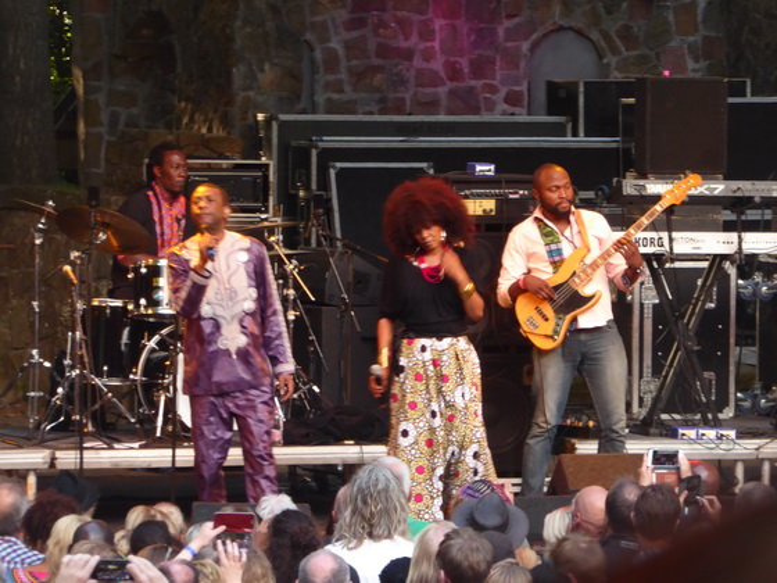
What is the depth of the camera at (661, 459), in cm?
2650.0
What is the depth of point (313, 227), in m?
36.775
